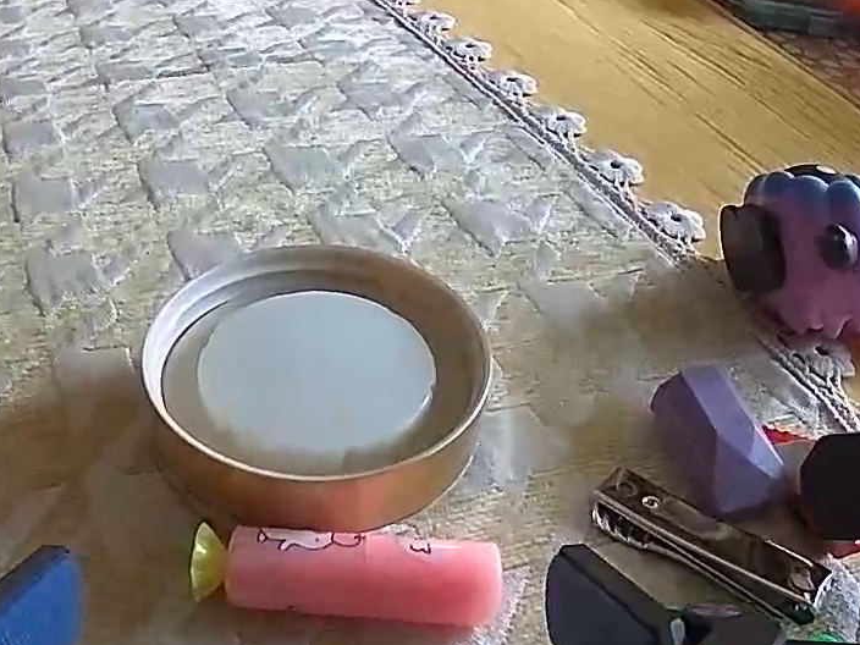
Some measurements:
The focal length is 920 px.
Horizontally in the camera view, the space between the pink tube and the nail clipper lies on which side of the nail clipper, right or left?
A. right B. left
B

If the nail clipper were pushed toward the right edge of the photo, would it get horizontally farther from the round metal tin lid?
A. yes B. no
A

Using the usual image convention with the origin at the top-left corner, which has a smaller row index: the pink tube or the round metal tin lid?
A. the pink tube B. the round metal tin lid
B

Suppose a haze effect is added that grows stronger toward the bottom of the picture; which of the nail clipper or the round metal tin lid looks hazier?
A. the nail clipper B. the round metal tin lid
A

